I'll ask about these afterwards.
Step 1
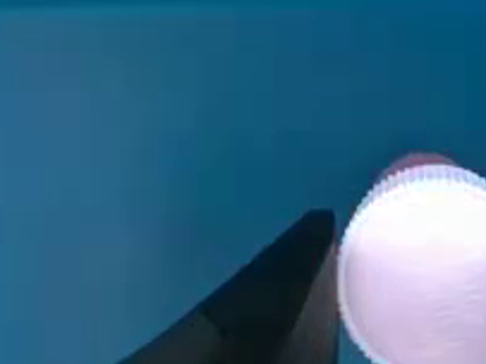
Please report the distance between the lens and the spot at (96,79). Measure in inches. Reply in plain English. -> Close to 6.4 in.
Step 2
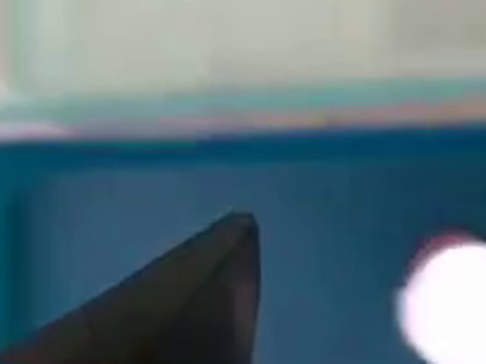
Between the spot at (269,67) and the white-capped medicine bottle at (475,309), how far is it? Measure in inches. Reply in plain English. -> roughly 3.9 in
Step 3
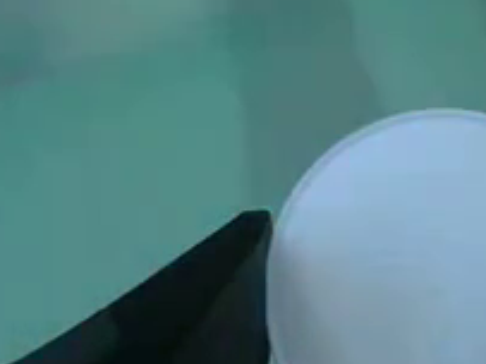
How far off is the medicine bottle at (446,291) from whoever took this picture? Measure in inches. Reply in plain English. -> The medicine bottle at (446,291) sits about 3.4 in away.
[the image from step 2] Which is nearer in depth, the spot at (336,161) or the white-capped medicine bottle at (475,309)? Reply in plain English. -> The white-capped medicine bottle at (475,309) is in front.
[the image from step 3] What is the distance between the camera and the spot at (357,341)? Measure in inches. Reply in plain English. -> I'd say 3.5 in.
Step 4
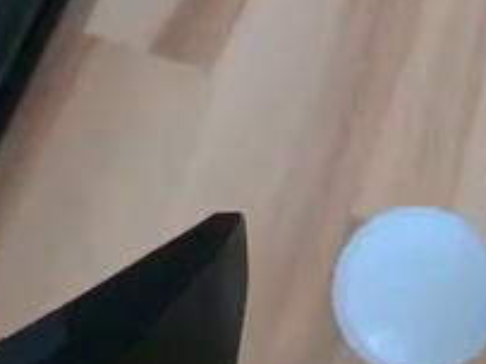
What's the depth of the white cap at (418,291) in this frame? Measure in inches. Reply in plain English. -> The white cap at (418,291) sits about 4.6 in away.
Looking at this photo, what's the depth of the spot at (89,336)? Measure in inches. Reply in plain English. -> The depth is 2.9 in.
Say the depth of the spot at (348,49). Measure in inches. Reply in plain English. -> 7.7 in.
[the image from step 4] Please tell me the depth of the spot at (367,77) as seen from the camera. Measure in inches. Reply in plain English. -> It's about 7.5 in away.
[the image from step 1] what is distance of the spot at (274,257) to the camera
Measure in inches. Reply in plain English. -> Its depth is about 3.5 in.
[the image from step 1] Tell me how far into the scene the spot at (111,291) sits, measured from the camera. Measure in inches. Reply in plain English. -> Approximately 6.7 in.
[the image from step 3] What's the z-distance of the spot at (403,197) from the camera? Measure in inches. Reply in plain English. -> The spot at (403,197) sits about 3.6 in away.
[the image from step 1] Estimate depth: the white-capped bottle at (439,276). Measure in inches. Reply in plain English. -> Approximately 3.5 in.
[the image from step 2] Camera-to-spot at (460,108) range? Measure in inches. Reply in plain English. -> Around 8.3 in.
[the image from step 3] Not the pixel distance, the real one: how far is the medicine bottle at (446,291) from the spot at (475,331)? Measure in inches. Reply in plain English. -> Around 0.2 in.
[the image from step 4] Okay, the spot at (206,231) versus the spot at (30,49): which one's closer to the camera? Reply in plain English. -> That would be the spot at (206,231).
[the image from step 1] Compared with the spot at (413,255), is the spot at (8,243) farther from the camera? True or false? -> True.
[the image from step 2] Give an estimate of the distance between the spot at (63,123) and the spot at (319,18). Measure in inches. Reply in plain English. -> 3.2 in
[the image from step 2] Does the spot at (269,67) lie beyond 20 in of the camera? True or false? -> False.
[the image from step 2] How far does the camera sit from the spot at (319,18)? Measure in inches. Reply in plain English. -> Roughly 8.6 in.
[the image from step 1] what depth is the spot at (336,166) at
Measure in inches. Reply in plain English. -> 6.3 in or so.
